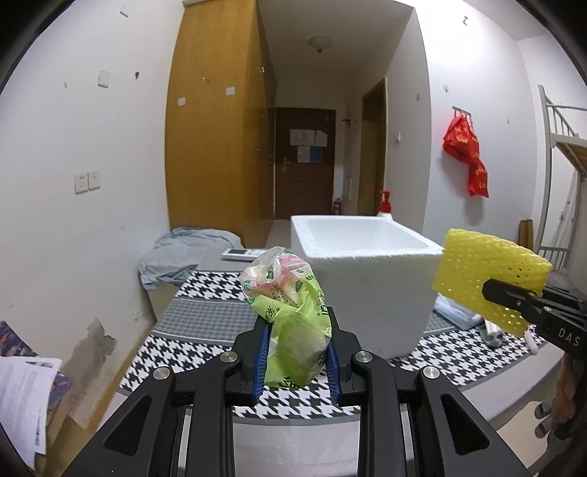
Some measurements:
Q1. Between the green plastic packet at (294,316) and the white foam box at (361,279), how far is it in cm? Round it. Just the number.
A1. 14

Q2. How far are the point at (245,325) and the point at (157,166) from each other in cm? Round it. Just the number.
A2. 141

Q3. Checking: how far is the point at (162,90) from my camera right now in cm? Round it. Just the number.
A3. 104

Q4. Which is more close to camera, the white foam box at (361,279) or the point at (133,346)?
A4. white foam box at (361,279)

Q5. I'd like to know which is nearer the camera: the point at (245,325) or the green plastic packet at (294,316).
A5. green plastic packet at (294,316)

